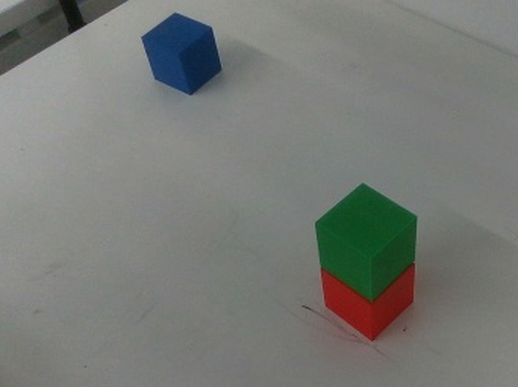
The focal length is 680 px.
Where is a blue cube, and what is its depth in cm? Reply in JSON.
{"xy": [177, 43], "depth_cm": 68.7}
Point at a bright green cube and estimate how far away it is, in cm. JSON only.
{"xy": [365, 229], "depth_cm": 44.9}
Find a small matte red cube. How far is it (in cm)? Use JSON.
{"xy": [370, 316], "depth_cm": 49.9}
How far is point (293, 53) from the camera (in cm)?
75.9
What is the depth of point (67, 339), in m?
0.539
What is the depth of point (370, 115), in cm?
68.8
